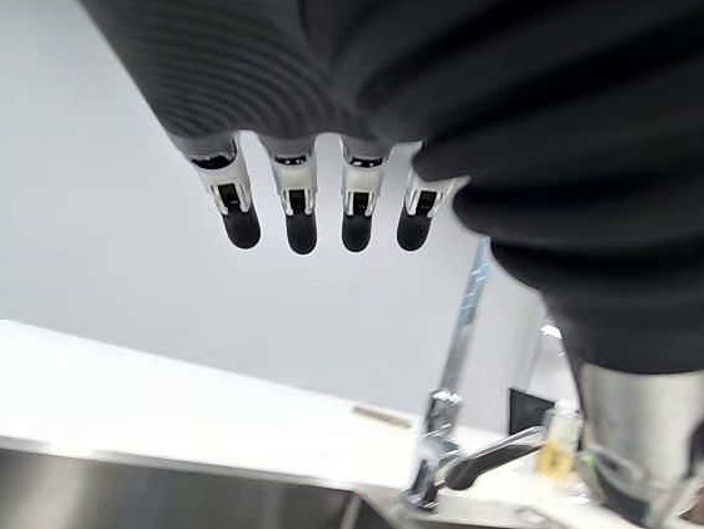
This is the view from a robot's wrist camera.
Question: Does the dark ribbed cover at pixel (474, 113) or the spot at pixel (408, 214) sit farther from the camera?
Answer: The spot at pixel (408, 214) is more distant.

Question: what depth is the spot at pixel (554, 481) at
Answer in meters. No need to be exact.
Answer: Depth: 0.72 meters.

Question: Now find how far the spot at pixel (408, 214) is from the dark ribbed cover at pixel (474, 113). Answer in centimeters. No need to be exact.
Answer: About 11 centimeters.

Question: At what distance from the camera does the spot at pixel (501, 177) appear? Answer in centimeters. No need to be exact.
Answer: About 7 centimeters.

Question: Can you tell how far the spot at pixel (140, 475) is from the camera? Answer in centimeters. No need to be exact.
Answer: Depth: 32 centimeters.

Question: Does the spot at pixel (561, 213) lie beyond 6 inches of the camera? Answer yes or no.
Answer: no

